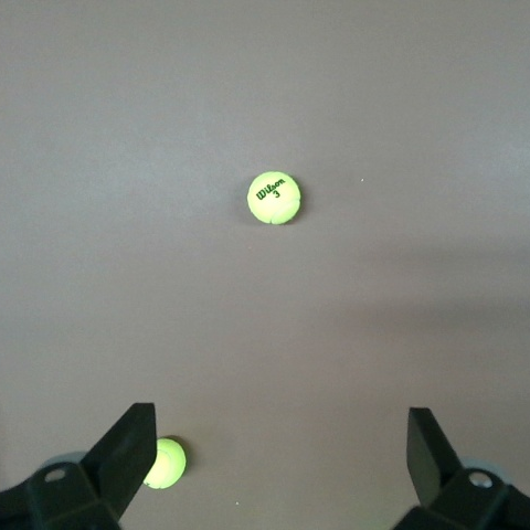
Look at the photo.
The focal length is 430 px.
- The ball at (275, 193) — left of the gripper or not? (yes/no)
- Yes
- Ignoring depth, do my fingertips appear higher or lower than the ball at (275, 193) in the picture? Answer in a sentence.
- The fingertips are lower in the picture.
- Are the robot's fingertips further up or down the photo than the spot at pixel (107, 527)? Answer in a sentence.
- In the photo, the robot's fingertips appear further up.
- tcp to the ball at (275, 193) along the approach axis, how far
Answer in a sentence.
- Measured along the approach axis, the fingertips are short of the ball at (275, 193) by 38.6 cm.
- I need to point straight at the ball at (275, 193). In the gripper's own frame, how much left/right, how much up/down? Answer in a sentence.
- The gripper should go 3.3 cm to the left and 12.4 cm up.
